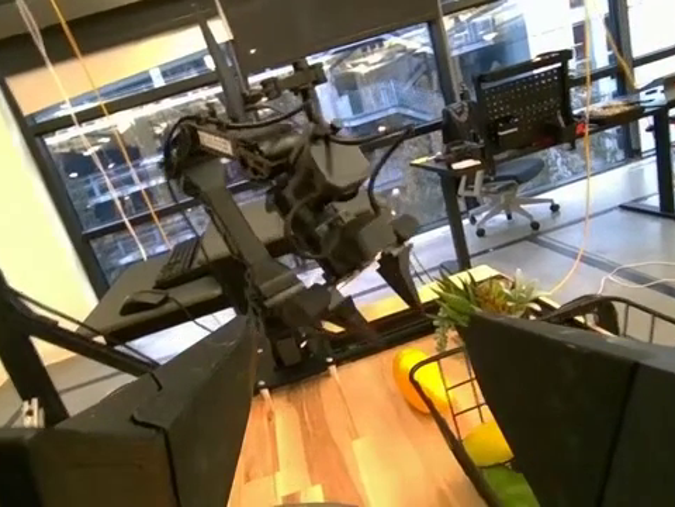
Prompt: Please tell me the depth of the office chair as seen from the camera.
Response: Around 11.5ft

